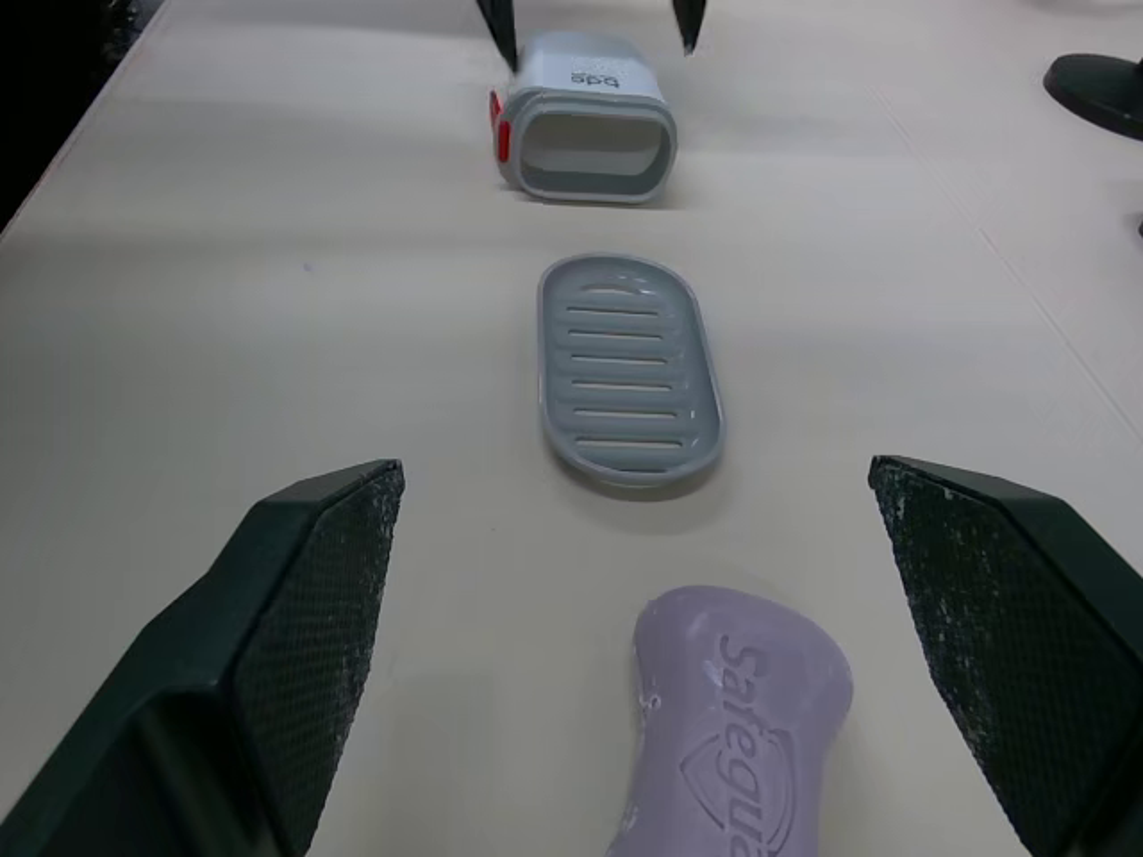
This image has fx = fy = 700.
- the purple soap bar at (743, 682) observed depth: 0.139 meters
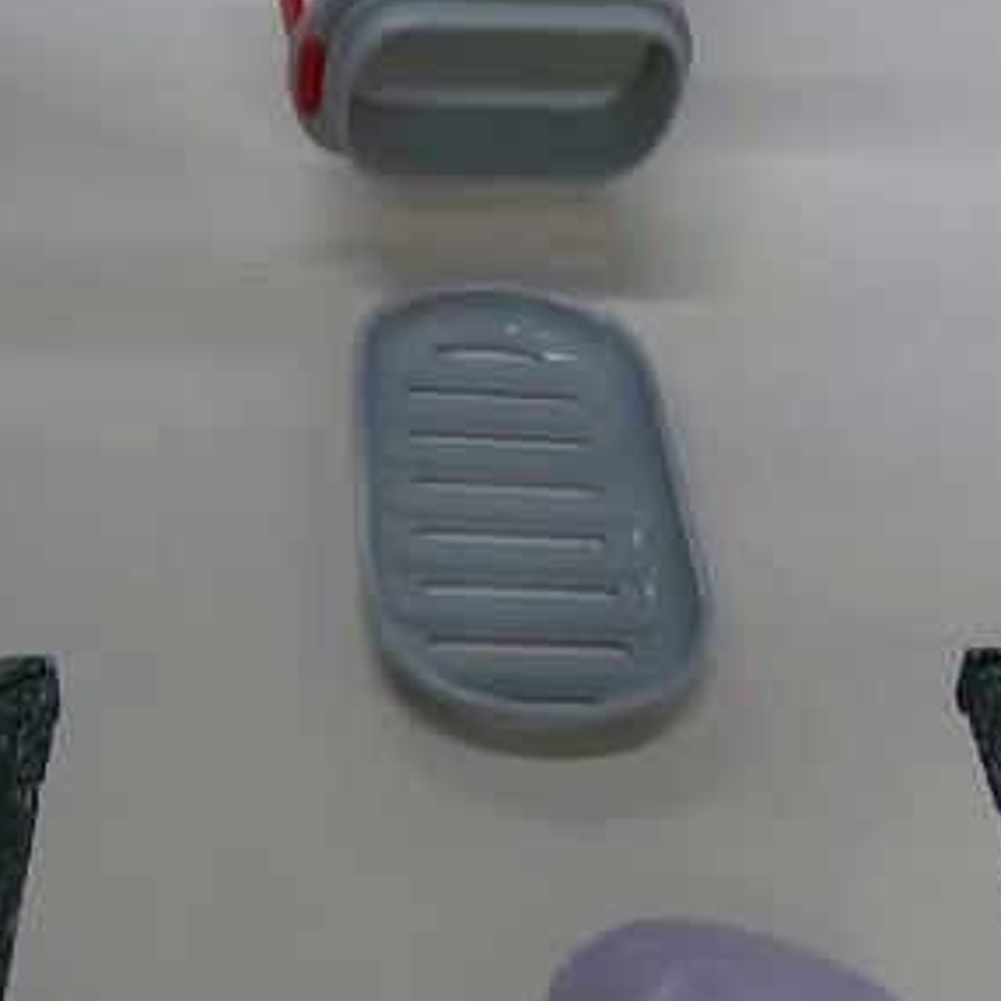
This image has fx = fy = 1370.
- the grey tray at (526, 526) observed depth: 0.227 meters
